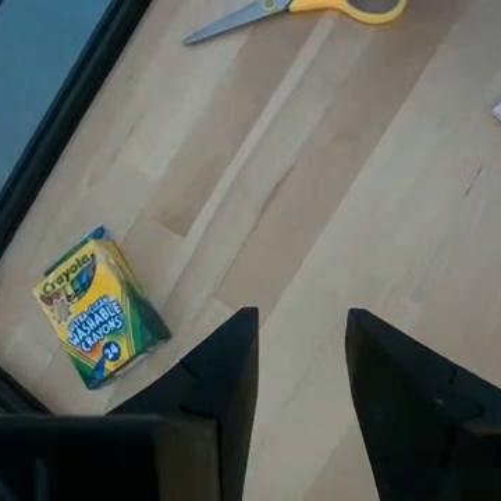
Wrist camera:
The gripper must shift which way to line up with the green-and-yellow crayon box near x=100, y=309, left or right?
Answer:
left
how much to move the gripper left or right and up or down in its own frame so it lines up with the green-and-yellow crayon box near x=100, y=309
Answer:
left: 138 millimetres and down: 105 millimetres
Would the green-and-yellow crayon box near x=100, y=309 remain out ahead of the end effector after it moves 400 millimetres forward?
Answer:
no
